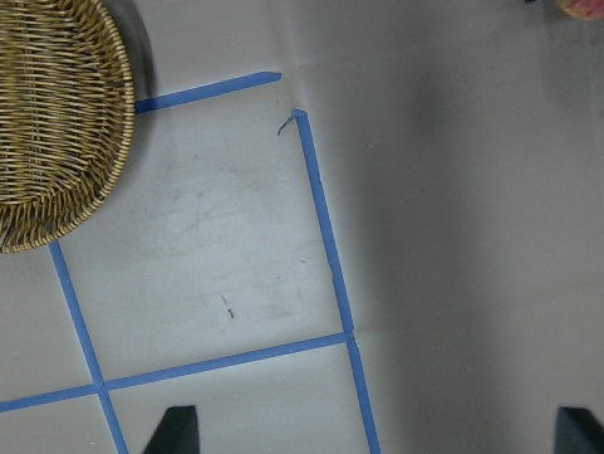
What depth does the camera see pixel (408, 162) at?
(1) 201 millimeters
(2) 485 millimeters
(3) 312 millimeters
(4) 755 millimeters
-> 2
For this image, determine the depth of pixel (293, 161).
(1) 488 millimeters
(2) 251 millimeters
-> 1
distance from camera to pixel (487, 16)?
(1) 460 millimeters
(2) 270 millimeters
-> 1
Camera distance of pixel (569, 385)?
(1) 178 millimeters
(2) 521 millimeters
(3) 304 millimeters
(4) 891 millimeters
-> 2
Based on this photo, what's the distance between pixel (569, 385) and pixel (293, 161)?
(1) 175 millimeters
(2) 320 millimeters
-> 2
